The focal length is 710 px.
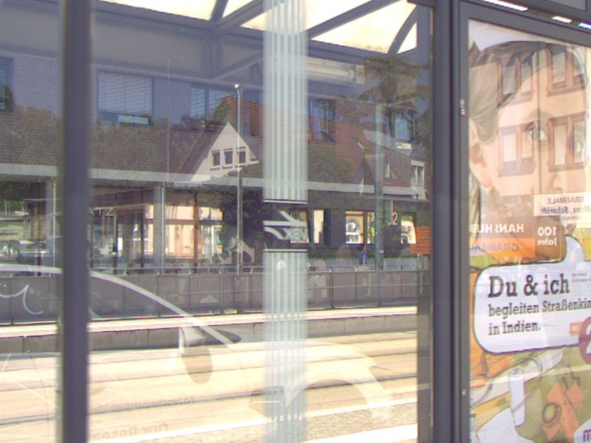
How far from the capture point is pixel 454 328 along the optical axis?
8.82ft

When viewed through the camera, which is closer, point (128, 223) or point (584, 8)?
point (584, 8)

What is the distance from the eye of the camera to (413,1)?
2627 mm

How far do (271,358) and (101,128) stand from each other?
1543 cm

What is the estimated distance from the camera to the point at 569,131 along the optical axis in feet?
10.2

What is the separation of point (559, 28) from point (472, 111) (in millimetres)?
625

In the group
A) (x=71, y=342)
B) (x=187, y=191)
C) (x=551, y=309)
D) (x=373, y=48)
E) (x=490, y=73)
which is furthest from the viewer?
(x=187, y=191)

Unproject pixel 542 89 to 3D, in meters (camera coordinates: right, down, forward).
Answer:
(1.02, -0.53, 3.05)

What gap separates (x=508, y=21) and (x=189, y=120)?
22913 mm

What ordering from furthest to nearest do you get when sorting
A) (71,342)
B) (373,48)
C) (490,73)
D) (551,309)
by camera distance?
(71,342), (373,48), (551,309), (490,73)

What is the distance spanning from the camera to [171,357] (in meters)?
9.82

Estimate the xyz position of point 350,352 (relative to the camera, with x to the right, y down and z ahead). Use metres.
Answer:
(0.77, 1.83, 10.34)

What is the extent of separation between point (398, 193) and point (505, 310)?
27821 mm

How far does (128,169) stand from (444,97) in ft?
71.8

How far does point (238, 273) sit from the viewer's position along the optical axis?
14.8m

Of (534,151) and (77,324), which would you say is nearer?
(534,151)

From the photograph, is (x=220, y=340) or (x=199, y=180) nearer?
(x=220, y=340)

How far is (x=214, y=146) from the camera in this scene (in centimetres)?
2544

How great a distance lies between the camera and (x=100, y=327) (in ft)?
35.9

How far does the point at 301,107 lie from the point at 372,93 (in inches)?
106

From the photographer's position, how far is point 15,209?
23.4 m

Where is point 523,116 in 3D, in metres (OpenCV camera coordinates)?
(0.92, -0.41, 2.97)

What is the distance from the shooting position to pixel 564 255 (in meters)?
3.10
